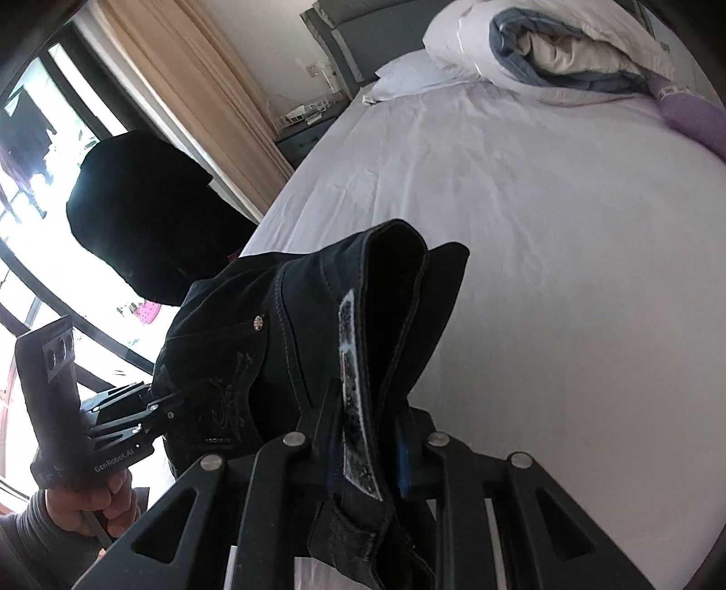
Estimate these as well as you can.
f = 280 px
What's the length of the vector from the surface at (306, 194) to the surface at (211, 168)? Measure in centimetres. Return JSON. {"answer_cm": 107.7}
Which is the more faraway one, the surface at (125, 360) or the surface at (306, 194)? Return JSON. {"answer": "surface at (125, 360)"}
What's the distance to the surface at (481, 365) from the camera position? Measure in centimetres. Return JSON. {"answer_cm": 20.8}
